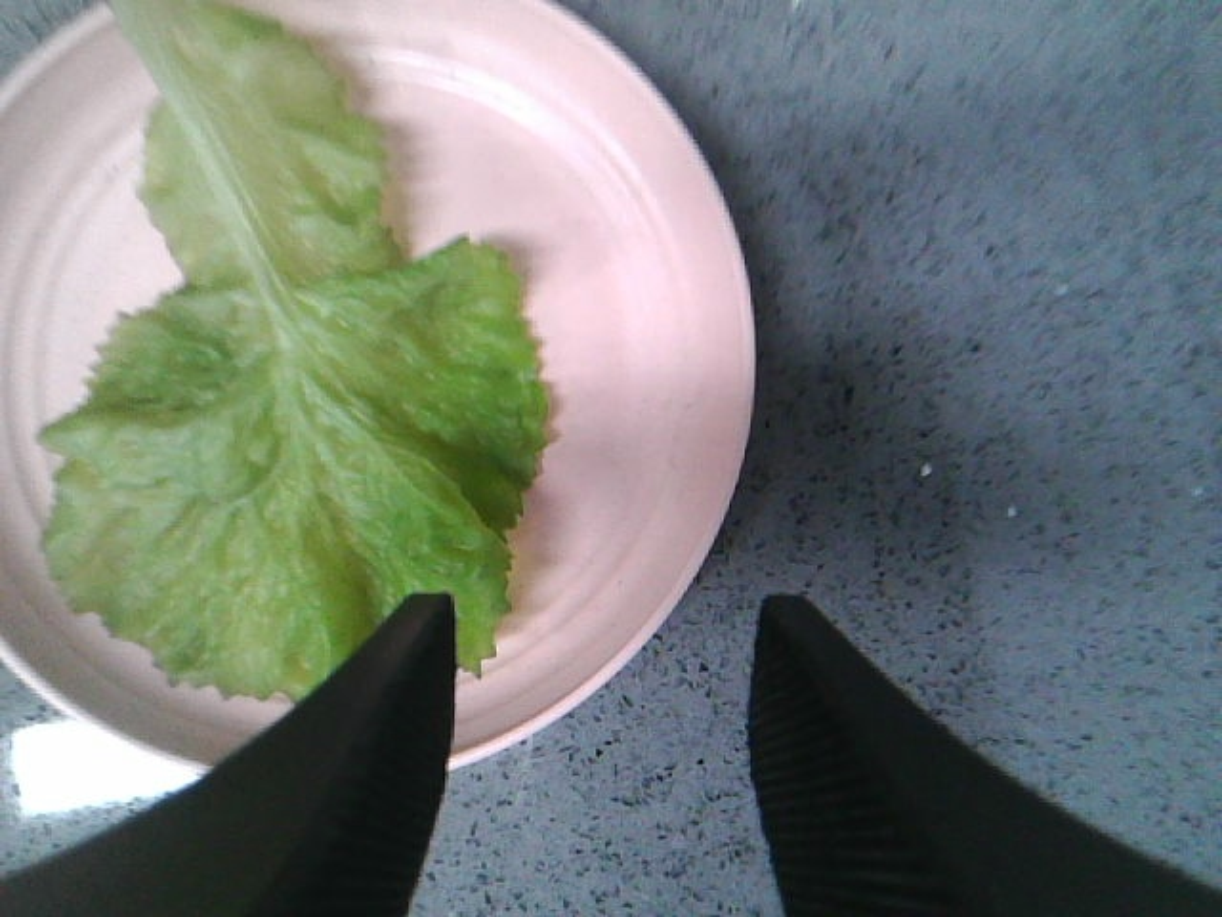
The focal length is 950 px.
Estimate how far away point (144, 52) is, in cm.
22.1
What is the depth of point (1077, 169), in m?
0.256
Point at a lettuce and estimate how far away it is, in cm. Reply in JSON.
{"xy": [302, 440], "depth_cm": 22.3}
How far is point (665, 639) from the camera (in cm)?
24.5
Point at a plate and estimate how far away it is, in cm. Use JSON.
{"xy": [537, 148], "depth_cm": 24.2}
